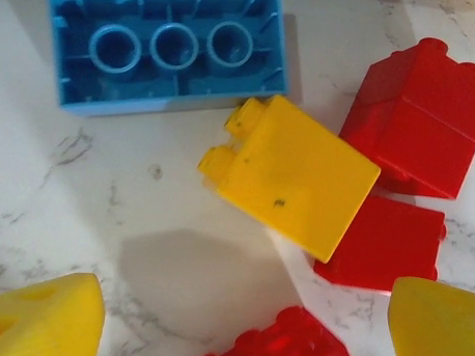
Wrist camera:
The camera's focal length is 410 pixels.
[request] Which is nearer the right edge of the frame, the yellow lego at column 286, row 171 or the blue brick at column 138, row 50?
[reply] the yellow lego
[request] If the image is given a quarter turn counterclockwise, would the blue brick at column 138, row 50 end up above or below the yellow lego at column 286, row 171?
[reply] below
